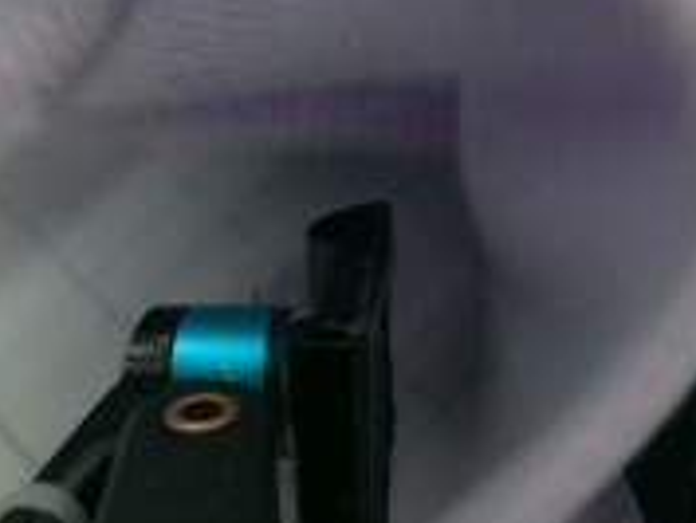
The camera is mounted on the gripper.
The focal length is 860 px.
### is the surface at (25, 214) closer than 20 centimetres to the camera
yes

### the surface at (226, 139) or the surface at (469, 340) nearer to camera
the surface at (469, 340)

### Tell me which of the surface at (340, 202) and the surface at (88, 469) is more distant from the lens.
the surface at (340, 202)

